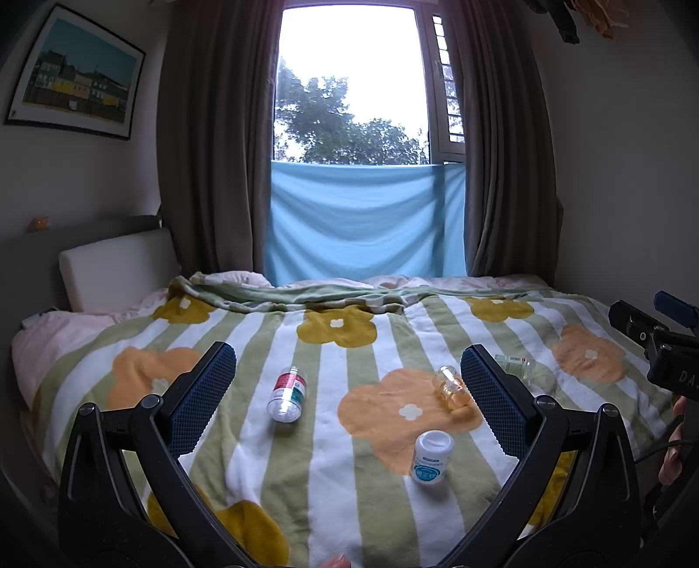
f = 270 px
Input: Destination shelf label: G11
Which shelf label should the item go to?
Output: The item should go to the shelf labelled G11.
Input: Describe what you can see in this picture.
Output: Several small bottles and containers lie or stand on a bed covered with a striped, flower-patterned blanket. Behind the bed is a window with dark curtains and a light blue cloth across its lower part, and a framed picture hangs on the left wall. Black gripper fingers reach in from the bottom of the view.
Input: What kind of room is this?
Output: A bedroom.
Input: At what distance from the camera does pixel <470, 72> appear?
Output: 0.938 m
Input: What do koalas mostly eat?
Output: Koalas mostly eat eucalyptus leaves.
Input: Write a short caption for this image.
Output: A gripper faces a handful of small containers scattered across a colourful bedspread.
